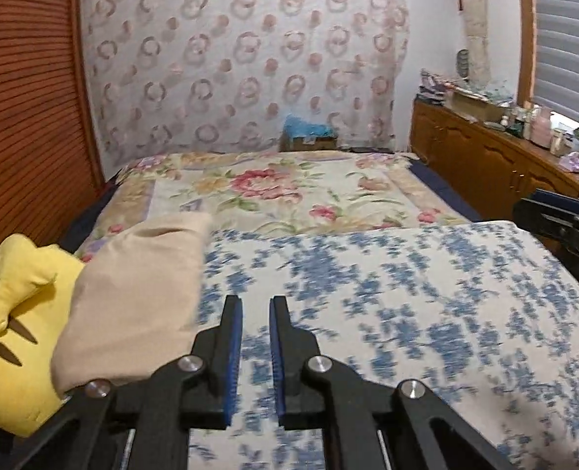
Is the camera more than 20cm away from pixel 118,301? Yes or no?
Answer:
yes
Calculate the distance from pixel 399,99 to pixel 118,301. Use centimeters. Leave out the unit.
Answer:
235.9
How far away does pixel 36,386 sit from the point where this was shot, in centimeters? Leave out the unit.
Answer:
28.1
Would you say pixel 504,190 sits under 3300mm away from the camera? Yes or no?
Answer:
yes
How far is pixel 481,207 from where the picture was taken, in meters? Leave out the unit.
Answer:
1.557
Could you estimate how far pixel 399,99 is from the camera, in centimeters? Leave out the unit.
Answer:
206.5
